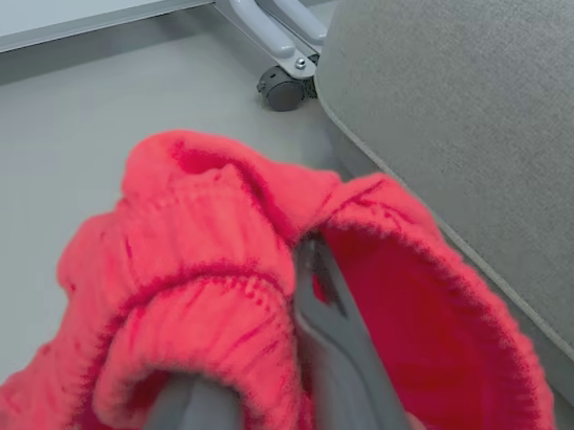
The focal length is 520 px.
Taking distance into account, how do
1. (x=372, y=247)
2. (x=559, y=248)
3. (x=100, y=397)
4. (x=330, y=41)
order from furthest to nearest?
1. (x=330, y=41)
2. (x=559, y=248)
3. (x=372, y=247)
4. (x=100, y=397)

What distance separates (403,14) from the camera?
420mm

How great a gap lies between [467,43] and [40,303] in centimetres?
42.6

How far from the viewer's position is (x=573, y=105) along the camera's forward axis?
1.121 feet

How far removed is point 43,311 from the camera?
46.0 cm

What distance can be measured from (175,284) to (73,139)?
575mm

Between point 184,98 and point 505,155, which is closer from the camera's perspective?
point 505,155

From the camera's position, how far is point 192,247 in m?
0.077

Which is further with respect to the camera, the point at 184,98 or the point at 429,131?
the point at 184,98

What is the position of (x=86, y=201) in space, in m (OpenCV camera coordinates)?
(-0.215, -0.015, 0.541)

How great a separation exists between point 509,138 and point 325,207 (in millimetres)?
333

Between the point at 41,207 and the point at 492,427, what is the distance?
52.4 cm

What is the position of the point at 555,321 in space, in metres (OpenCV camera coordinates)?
(0.208, 0.083, 0.405)

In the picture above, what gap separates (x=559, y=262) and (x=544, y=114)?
10.9 cm

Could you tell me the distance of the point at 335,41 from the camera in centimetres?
50.2

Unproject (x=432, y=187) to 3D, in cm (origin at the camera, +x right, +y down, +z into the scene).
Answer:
(12.7, -2.4, 45.6)

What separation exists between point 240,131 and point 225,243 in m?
0.586

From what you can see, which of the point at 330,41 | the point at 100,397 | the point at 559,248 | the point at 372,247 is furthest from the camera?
the point at 330,41

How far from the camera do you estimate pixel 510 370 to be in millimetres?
93

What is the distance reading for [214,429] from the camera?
63mm

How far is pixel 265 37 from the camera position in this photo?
67.9cm

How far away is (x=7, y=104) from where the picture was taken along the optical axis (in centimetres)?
60.5

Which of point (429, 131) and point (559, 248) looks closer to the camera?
point (559, 248)
